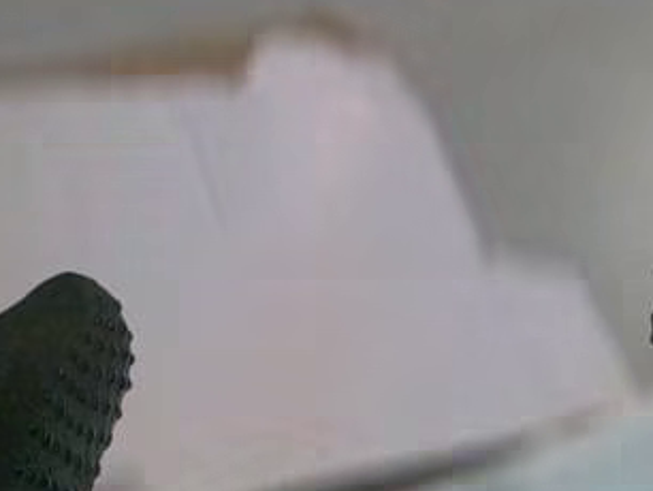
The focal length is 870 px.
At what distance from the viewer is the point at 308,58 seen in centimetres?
26.2

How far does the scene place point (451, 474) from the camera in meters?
0.20

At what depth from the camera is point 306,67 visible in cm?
25.9

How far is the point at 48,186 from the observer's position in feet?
0.73

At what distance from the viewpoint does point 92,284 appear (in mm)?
98

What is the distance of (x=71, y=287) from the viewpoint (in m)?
0.10

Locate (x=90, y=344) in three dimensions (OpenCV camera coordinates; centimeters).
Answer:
(-2.5, 1.1, 9.1)

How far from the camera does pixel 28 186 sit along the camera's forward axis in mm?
224

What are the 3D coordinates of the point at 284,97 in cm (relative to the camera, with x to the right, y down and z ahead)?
(-1.2, -4.4, 25.1)

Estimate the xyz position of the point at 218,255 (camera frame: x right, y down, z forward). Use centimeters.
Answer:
(-2.7, 0.2, 21.8)

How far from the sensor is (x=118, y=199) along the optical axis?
223 millimetres

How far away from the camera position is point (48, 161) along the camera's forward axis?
228 mm
